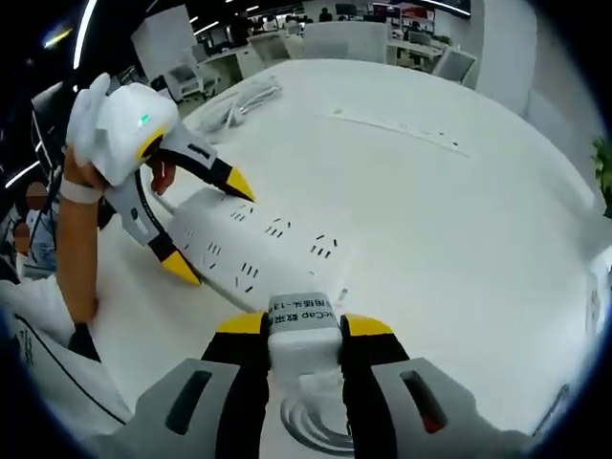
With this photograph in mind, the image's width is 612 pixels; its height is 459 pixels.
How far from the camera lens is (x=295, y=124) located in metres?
0.332

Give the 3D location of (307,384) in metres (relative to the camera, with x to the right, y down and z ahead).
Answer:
(0.001, 0.073, 0.073)

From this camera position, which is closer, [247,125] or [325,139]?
[325,139]

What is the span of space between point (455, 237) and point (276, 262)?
0.191m

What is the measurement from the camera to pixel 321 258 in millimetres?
156

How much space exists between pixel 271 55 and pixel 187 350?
2055 mm

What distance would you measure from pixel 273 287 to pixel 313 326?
0.233 ft

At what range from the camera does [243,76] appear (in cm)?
208.3

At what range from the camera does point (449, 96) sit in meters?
0.386

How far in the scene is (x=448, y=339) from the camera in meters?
0.129

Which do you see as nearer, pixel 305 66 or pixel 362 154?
pixel 362 154

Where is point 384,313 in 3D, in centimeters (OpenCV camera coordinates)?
(6.9, 7.4, 15.5)

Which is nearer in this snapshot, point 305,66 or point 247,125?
point 247,125

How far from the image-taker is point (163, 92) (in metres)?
1.215

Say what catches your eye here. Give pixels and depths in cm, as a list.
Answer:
- charger [302, 325]: 8.7 cm

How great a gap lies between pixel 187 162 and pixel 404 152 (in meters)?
0.280

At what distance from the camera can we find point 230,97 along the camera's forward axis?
36.0 cm

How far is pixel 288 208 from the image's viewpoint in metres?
0.228
